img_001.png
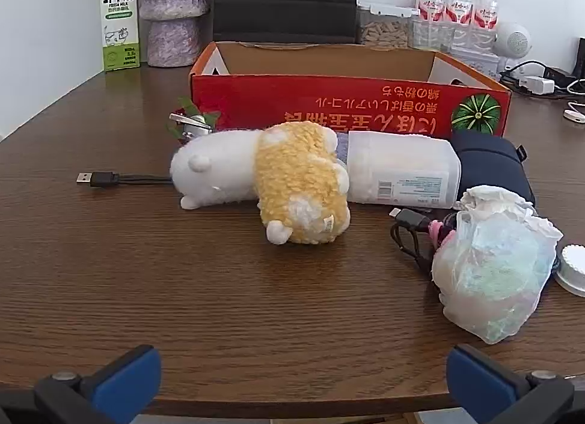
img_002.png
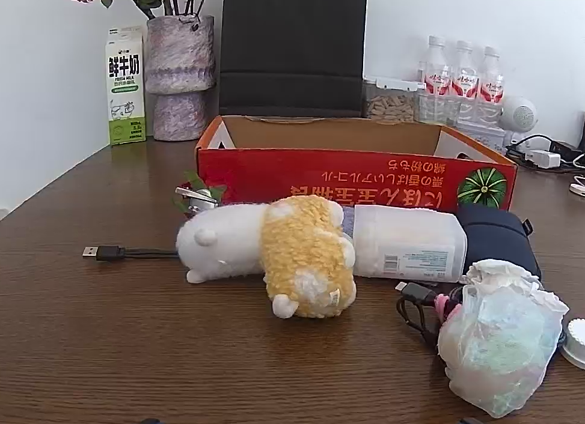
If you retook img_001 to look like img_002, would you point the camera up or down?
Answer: up
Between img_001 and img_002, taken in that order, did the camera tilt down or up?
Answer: up
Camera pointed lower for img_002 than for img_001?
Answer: no
